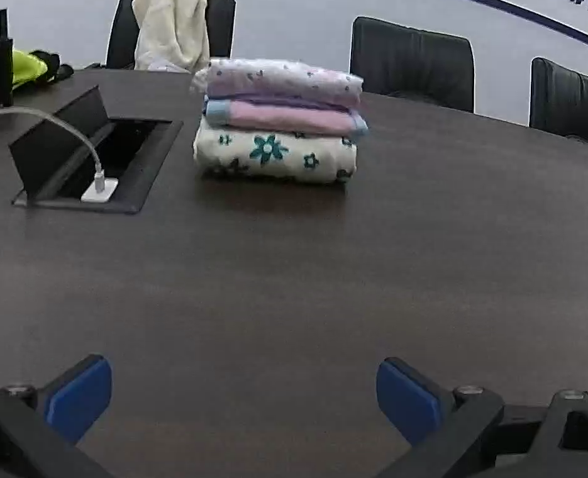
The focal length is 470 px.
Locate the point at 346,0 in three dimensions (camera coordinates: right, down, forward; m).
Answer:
(0.315, -1.309, 2.326)

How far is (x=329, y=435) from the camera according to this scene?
0.672 feet

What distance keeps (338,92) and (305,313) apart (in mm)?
251

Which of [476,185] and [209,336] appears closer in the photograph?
[209,336]

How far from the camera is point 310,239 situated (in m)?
0.374

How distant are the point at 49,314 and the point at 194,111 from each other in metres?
0.498

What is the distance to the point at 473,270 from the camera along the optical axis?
36.9cm

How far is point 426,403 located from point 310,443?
105 mm

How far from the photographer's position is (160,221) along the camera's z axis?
0.362 meters

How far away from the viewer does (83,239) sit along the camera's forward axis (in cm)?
31.8

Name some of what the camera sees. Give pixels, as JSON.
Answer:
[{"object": "open cable hatch", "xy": [56, 141]}]

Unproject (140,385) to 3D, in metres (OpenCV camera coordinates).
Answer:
(-0.074, 0.072, 0.212)

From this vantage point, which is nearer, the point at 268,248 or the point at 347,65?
the point at 268,248

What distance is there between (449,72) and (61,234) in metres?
1.629

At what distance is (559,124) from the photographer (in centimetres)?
152.4

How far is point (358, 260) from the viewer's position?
1.163ft

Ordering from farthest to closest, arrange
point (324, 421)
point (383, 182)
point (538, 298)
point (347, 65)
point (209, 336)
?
point (347, 65) > point (383, 182) > point (538, 298) > point (209, 336) > point (324, 421)

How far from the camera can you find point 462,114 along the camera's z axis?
1062 mm
